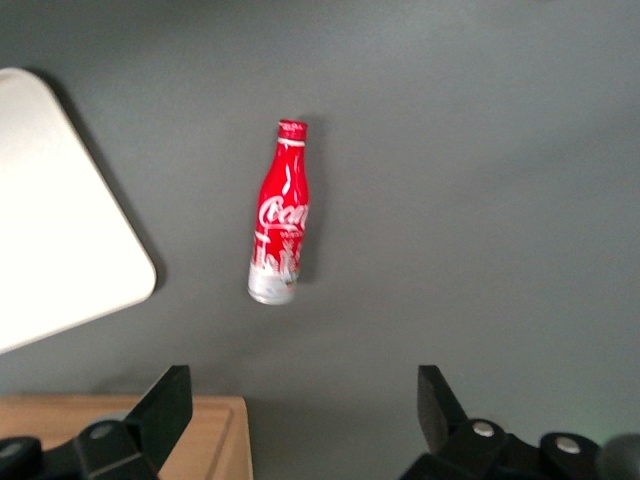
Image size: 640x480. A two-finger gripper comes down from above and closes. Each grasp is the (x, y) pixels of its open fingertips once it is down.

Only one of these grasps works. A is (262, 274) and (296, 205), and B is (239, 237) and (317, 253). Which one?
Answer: B

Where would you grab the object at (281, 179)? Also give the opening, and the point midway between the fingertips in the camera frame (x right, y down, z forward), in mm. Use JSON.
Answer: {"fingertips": [[248, 207], [317, 218]], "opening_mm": 71, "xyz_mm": [-43, -28, 400]}

